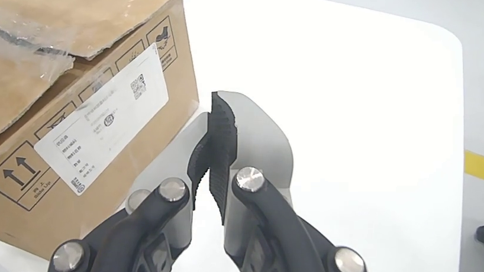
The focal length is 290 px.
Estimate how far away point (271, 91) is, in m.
0.397
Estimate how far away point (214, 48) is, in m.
0.459
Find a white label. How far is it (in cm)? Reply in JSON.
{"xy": [81, 145], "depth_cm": 22.3}
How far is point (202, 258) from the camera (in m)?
0.272
